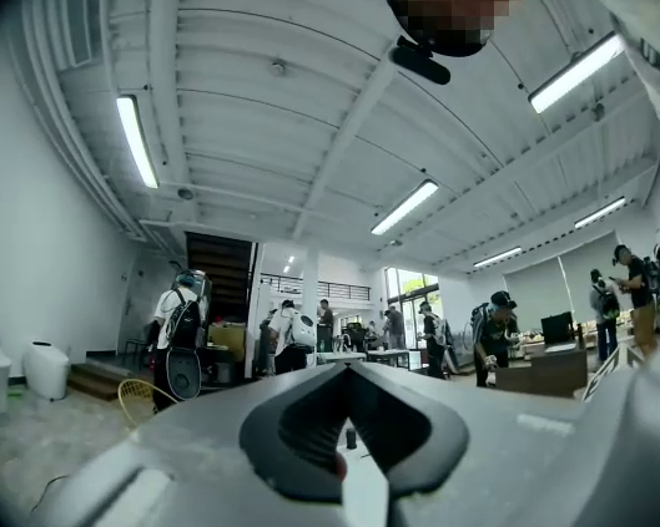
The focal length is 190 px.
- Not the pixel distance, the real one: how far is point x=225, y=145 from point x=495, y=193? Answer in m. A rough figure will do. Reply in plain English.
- 3.4 m
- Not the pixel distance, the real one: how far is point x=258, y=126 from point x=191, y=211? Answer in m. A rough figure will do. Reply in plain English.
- 1.7 m
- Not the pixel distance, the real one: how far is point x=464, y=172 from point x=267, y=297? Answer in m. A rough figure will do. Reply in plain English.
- 3.8 m
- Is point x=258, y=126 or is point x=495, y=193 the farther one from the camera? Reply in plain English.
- Farther: point x=495, y=193
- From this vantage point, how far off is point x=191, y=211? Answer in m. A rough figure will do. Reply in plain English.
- Point x=191, y=211 sits about 2.4 m away.
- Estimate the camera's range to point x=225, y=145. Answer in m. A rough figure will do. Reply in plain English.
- About 1.7 m.
